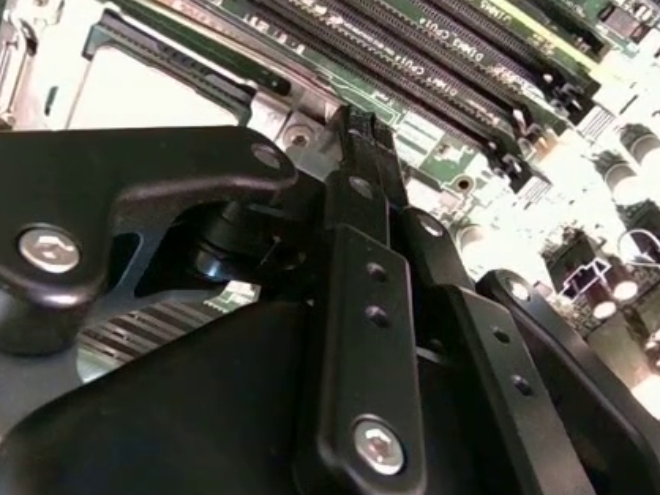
* **camera distance pixel (477, 290) minus pixel (185, 435) (millimetres):** 65
